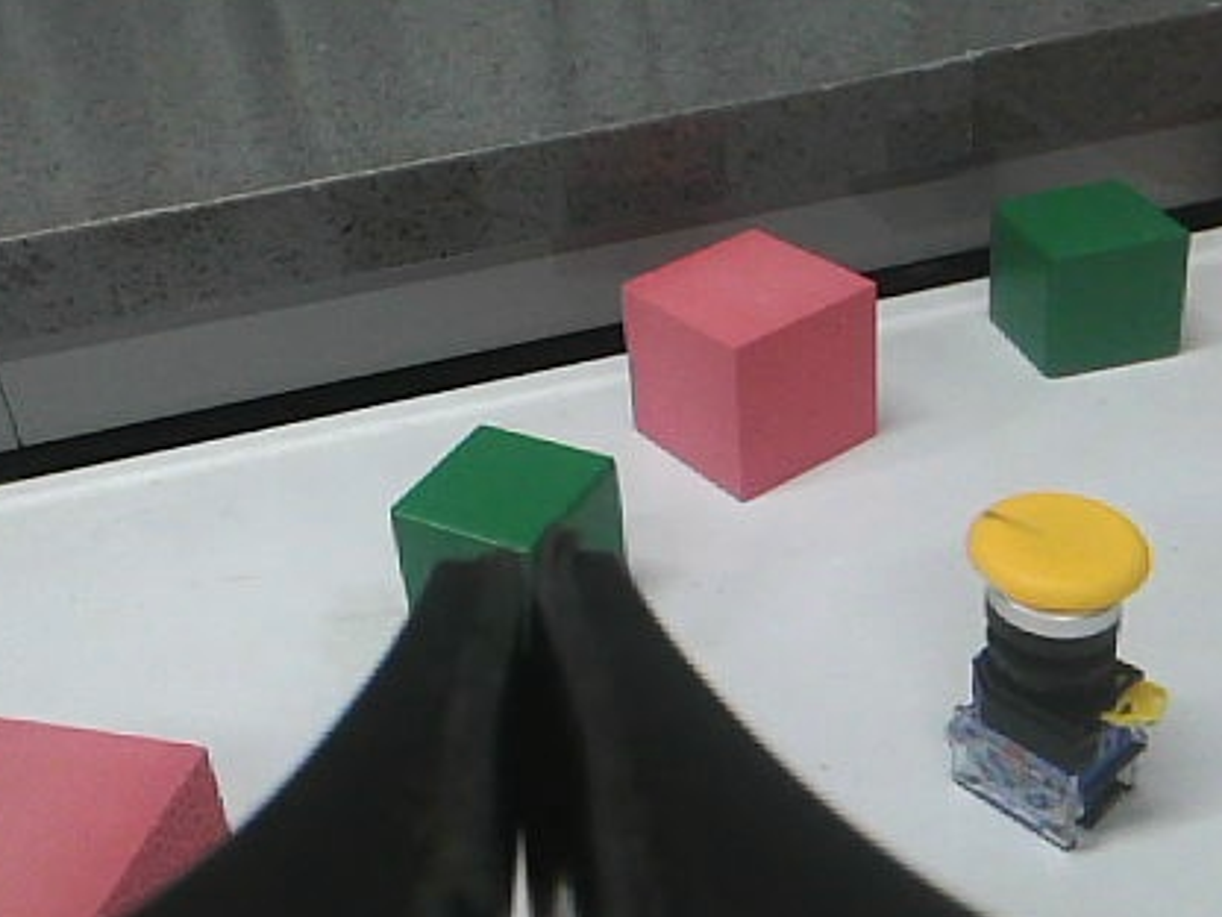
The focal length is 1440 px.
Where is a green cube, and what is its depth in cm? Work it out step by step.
Location: (509, 521)
Edges: (392, 529), (615, 475)
Span in pixels = √((615 - 392)² + (529 - 475)²) = 229 px
Real span ≈ 6.5 cm
Distance = focal length · real span / span in pixels = 1440 · 6.5 / 229 = 40.9 cm
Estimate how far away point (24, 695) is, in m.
0.435
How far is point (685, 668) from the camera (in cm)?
9.8
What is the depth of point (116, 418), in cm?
54.8
